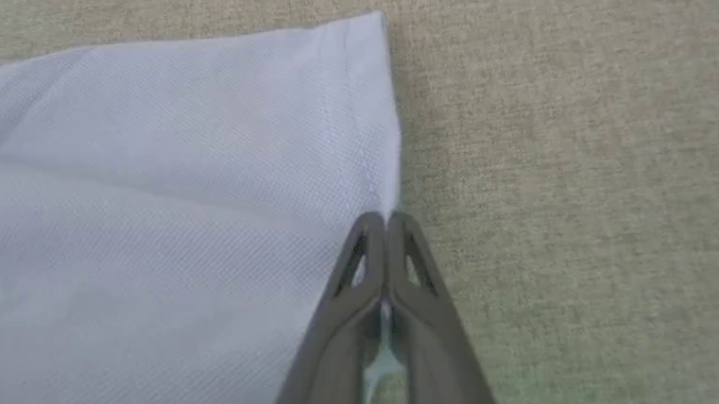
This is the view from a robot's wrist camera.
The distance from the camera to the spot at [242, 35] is 0.133 metres.
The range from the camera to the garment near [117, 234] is 0.116 metres.
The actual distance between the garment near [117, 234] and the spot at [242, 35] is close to 0.063 metres.
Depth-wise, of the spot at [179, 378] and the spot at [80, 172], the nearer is the spot at [179, 378].
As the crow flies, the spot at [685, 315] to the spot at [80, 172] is 0.151 metres.
